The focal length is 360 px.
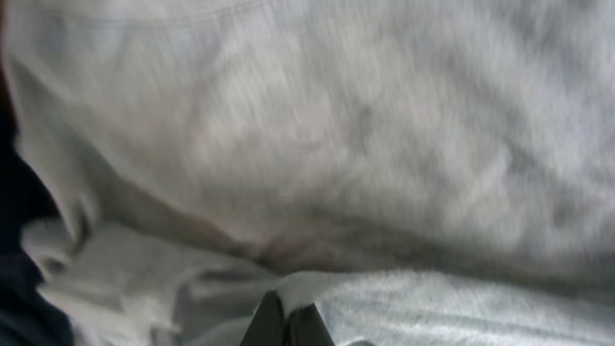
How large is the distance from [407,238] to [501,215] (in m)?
0.03

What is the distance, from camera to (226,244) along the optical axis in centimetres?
13.4

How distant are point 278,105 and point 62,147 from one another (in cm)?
8.3

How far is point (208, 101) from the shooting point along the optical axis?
127mm

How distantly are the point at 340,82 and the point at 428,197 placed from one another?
0.05m

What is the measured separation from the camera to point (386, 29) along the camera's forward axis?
4.43 inches

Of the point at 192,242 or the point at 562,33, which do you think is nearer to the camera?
the point at 562,33

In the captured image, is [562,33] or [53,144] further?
[53,144]

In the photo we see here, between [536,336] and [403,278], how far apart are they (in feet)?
0.15

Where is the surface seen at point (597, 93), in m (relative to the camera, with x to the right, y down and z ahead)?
(0.083, -0.023, 0.106)

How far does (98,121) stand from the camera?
13.2cm

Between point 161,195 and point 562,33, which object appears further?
point 161,195

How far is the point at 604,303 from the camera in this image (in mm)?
115

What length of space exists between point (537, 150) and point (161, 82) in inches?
4.97

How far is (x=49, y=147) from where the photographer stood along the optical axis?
12.7 centimetres

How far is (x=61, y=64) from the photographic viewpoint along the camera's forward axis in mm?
129

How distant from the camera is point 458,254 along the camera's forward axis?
12.1cm

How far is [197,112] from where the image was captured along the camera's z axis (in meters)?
0.13

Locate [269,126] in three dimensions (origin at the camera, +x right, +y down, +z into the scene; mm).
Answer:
(-13, -16, 125)

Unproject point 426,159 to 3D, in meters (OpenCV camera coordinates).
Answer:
(0.038, -0.004, 0.117)
